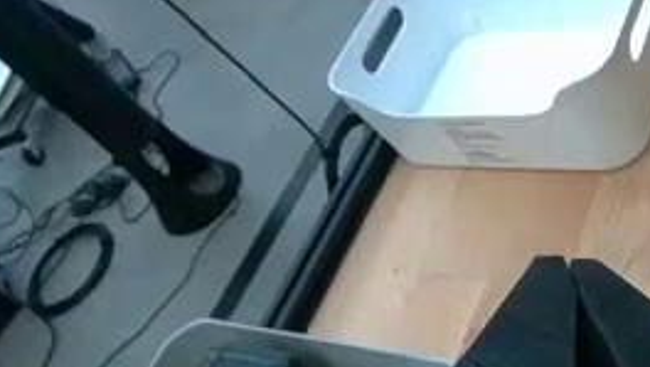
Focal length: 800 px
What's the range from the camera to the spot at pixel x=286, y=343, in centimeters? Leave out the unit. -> 38.7
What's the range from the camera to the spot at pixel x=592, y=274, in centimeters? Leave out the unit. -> 9.4
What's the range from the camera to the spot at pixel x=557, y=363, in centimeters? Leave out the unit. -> 7.1
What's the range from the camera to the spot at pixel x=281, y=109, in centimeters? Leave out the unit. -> 236.2
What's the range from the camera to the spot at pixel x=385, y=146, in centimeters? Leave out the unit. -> 55.2
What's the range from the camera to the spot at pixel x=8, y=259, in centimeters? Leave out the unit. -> 267.7
